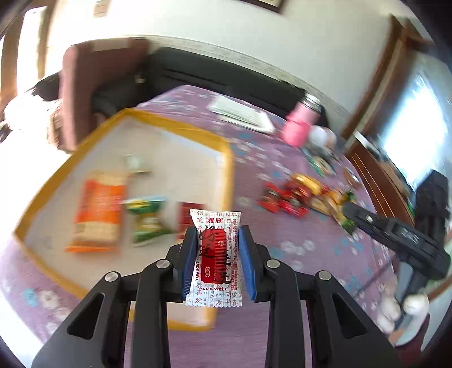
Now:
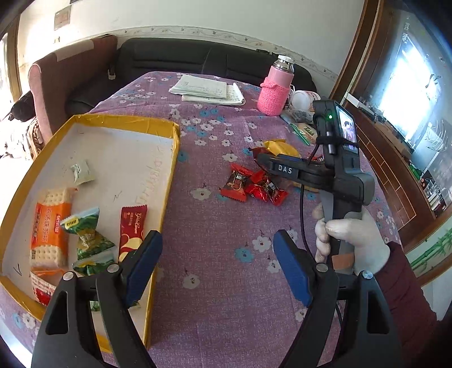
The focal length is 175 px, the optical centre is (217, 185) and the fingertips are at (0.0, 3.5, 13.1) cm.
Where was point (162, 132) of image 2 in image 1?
[212, 145]
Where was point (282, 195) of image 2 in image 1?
[302, 213]
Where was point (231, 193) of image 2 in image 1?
[266, 204]
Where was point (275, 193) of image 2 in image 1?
[298, 210]
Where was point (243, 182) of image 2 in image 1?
[275, 198]
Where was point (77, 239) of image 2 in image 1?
[132, 221]
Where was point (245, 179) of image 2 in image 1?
[276, 196]
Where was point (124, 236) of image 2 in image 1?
[183, 225]
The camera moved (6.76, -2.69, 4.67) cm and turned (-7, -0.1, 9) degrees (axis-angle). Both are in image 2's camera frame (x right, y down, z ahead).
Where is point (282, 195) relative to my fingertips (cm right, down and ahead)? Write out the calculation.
Same point in image 1: (302, 213)
Lens distortion: too large to triangulate
Depth ≈ 26.7 cm
Right of the camera ≈ 10.4 cm
Down from the camera ≈ 1.6 cm
Offset = (right, down, depth) - fingertips = (10.4, 1.6, 26.7) - (0.0, 3.5, 13.1) = (10.4, -1.9, 13.6) cm
Between the fingers? no
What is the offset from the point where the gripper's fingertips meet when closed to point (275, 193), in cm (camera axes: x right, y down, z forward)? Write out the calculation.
Same point in image 1: (298, 210)
Lens distortion: too large to triangulate
Depth ≈ 26.2 cm
Right of the camera ≈ 9.0 cm
Down from the camera ≈ 1.1 cm
Offset = (right, down, depth) - fingertips = (9.0, 1.1, 26.2) - (0.0, 3.5, 13.1) = (9.0, -2.4, 13.1) cm
Between the fingers? no
